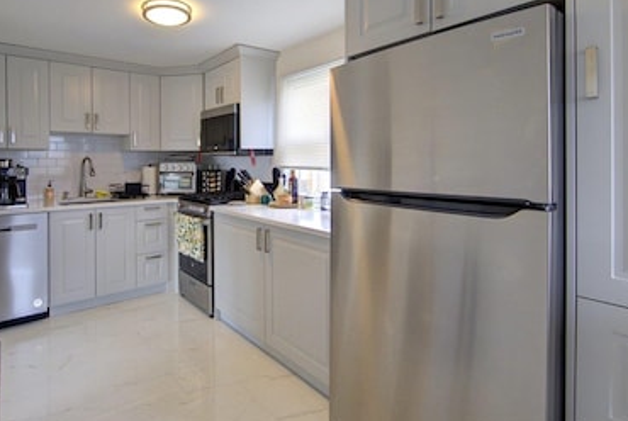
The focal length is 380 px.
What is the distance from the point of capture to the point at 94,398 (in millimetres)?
1963

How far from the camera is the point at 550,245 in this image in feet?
4.12

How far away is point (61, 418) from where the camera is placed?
178cm

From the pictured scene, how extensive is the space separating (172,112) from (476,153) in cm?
316

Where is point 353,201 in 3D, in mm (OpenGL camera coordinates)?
(136, 52, -1674)

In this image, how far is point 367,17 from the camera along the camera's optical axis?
167 cm

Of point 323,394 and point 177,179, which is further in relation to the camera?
point 177,179

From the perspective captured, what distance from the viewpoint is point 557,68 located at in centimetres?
121

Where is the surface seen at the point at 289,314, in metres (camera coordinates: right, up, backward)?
(-0.19, -0.61, -2.38)

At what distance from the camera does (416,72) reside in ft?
4.67

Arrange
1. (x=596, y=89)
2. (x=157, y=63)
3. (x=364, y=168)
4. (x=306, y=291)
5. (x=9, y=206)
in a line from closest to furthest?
(x=596, y=89)
(x=364, y=168)
(x=306, y=291)
(x=9, y=206)
(x=157, y=63)

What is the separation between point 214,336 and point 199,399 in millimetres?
750

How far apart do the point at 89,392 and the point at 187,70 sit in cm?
292

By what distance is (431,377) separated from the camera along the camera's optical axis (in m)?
1.51

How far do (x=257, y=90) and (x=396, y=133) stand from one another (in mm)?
2041

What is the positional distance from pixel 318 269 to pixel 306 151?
4.14 ft

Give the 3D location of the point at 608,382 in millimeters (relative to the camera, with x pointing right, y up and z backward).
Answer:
(745, -441, -1273)

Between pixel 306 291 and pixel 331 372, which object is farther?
pixel 306 291

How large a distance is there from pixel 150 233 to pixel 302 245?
6.10 ft

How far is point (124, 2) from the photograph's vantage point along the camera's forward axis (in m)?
1.96

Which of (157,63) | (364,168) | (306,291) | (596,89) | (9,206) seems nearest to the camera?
(596,89)

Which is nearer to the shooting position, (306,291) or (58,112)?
(306,291)

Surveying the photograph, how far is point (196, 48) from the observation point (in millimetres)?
2999
